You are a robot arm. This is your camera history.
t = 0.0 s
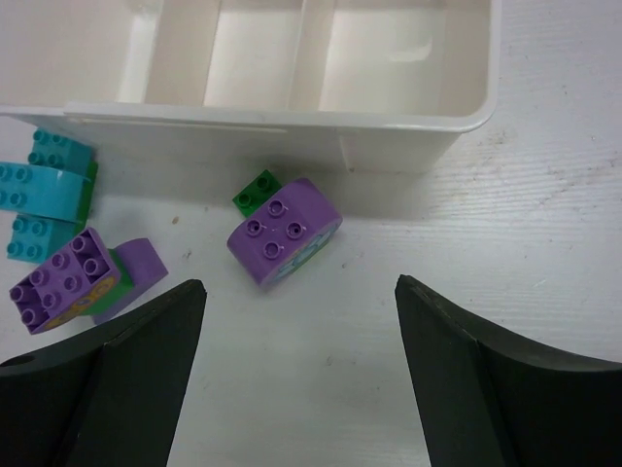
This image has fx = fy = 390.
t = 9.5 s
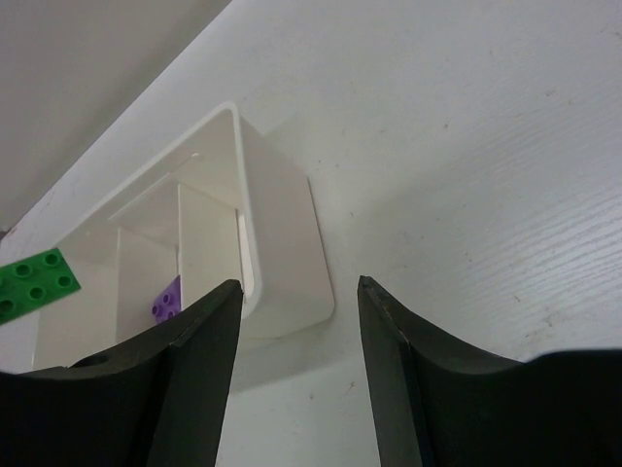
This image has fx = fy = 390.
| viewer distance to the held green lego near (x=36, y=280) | 23 centimeters |
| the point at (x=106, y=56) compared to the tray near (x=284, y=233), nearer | The tray near (x=284, y=233) |
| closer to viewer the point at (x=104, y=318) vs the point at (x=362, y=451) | The point at (x=362, y=451) |
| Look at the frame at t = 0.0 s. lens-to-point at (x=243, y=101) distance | 27 centimeters |
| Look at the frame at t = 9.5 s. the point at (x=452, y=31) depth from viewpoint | 27 centimeters |
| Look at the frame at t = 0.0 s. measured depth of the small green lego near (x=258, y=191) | 26 centimeters |
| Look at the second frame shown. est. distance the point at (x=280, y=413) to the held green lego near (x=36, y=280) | 18 centimeters |
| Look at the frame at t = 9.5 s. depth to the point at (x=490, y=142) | 24 centimeters |
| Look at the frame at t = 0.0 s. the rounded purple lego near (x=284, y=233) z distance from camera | 21 centimeters |
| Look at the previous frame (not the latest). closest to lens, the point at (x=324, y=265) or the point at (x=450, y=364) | The point at (x=450, y=364) |
